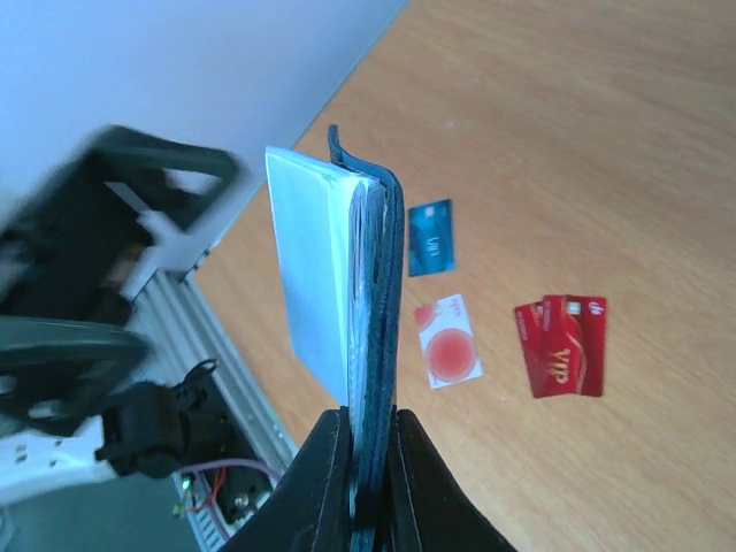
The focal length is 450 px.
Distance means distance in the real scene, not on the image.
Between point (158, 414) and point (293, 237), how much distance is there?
373 mm

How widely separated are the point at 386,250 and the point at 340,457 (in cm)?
3.8

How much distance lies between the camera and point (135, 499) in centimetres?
60.1

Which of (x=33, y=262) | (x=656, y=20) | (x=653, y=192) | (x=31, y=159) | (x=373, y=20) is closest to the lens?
(x=33, y=262)

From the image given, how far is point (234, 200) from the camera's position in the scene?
0.74m

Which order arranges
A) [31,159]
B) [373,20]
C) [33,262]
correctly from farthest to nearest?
[373,20] → [31,159] → [33,262]

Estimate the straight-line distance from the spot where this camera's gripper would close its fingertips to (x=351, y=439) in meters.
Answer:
0.02

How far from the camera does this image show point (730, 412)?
0.32 m

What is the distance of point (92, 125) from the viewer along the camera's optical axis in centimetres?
56.1

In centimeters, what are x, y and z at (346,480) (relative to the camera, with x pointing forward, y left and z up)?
(7.2, 0.3, -3.3)

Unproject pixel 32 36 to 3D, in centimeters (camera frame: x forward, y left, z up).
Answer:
(47.8, 35.4, 25.2)

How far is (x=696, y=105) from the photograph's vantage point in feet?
1.31

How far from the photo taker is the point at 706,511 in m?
0.32

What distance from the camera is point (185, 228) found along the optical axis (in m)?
0.25

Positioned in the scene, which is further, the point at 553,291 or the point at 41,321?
the point at 553,291

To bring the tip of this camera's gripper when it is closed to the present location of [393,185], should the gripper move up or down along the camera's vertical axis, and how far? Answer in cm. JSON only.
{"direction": "up", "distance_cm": 5.2}

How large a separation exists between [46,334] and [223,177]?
0.324 feet

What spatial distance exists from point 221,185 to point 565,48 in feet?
1.45

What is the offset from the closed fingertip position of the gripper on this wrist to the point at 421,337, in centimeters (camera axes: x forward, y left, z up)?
(37.2, -5.8, -3.3)

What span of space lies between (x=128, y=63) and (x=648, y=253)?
602 mm

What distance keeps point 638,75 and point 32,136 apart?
2.191 feet

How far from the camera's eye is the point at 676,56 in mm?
423

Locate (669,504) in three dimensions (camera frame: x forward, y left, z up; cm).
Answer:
(32.6, -22.2, -16.9)

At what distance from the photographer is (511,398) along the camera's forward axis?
40.4 cm

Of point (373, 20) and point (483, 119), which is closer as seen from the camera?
point (483, 119)

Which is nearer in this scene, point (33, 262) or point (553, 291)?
point (33, 262)

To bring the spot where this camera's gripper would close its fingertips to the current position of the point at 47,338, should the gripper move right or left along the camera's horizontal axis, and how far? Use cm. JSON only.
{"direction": "left", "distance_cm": 10.6}
